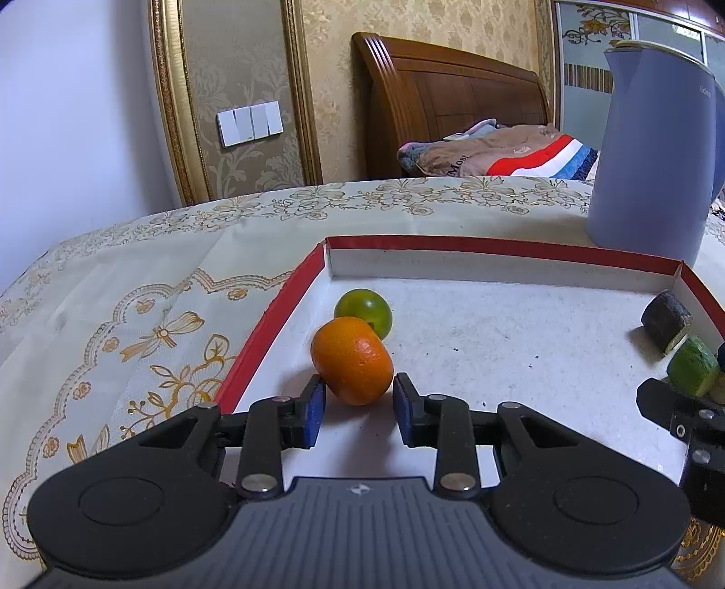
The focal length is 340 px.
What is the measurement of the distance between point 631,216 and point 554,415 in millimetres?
239

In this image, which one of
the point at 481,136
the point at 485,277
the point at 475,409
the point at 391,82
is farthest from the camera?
the point at 481,136

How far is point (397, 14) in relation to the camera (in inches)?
36.34

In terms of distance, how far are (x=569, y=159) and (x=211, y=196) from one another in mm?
1408

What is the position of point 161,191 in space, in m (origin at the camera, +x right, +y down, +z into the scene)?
(-0.498, -0.277, 0.721)

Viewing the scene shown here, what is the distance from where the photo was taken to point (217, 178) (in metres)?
0.739

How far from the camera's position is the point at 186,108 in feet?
1.964

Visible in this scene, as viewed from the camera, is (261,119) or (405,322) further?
(261,119)

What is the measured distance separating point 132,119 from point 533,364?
894mm

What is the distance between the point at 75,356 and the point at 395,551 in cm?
29.9

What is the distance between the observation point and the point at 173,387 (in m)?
0.186

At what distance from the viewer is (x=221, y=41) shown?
58.0 centimetres

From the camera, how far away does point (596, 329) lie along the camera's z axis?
0.627 ft

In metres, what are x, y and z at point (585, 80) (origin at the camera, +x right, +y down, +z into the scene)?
(2.150, -2.097, 2.157)

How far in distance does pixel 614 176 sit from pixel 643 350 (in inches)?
7.53

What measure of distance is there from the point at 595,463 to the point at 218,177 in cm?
86.0

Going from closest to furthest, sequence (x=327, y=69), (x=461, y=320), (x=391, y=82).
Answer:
(x=461, y=320) → (x=327, y=69) → (x=391, y=82)

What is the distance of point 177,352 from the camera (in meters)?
0.211

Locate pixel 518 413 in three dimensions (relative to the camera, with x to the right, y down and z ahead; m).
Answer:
(0.047, 0.033, 0.089)

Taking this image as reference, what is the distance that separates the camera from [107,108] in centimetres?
52.5

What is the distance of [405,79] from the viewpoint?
3.159 ft

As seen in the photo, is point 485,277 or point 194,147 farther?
point 194,147

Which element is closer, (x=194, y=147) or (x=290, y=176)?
(x=194, y=147)
